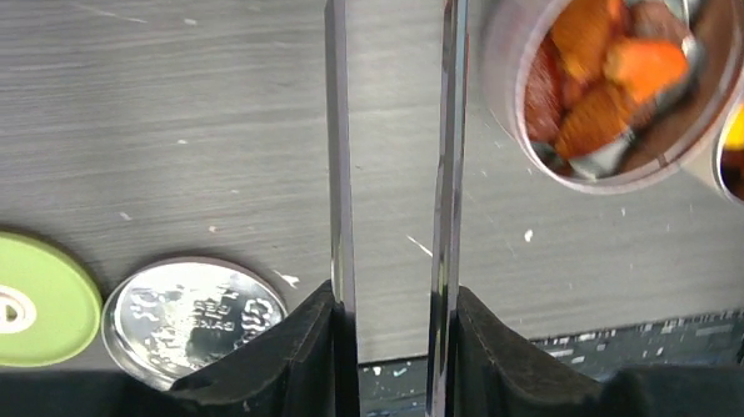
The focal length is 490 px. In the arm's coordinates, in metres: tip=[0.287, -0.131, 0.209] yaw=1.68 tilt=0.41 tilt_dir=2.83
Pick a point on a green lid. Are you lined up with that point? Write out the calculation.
Green lid: pixel (48, 295)
Spot straight below the gripper: (346, 117)
Gap right in the image: about -0.214 m
Gap up in the image: about -0.114 m
Image right, in the arm's axes = (cos(yaw), sin(yaw)) = (cos(1.68), sin(1.68)) = (-0.109, 0.994)
Image up, in the arm's axes = (-sin(yaw), cos(yaw)) = (-0.994, -0.109)
Move = gap right * image right + gap up * image up = -0.214 * (-0.109, 0.994) + (-0.114) * (-0.994, -0.109) = (0.137, -0.200) m
Target = tip + move = (0.287, -0.131) + (0.137, -0.200) = (0.424, -0.331) m
Distance to move = sqrt(0.137^2 + (-0.200)^2) = 0.242 m
Lined up (within 0.02 m)? 0.242 >= 0.02, so no
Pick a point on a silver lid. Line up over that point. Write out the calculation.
Silver lid: pixel (184, 311)
Spot straight below the gripper: (346, 117)
Gap right in the image: about -0.131 m
Gap up in the image: about -0.147 m
Image right, in the arm's axes = (cos(yaw), sin(yaw)) = (cos(1.68), sin(1.68)) = (-0.109, 0.994)
Image up, in the arm's axes = (-sin(yaw), cos(yaw)) = (-0.994, -0.109)
Move = gap right * image right + gap up * image up = -0.131 * (-0.109, 0.994) + (-0.147) * (-0.994, -0.109) = (0.160, -0.114) m
Target = tip + move = (0.287, -0.131) + (0.160, -0.114) = (0.447, -0.245) m
Distance to move = sqrt(0.160^2 + (-0.114)^2) = 0.196 m
Lined up before moving (within 0.02 m)? 0.196 >= 0.02, so no
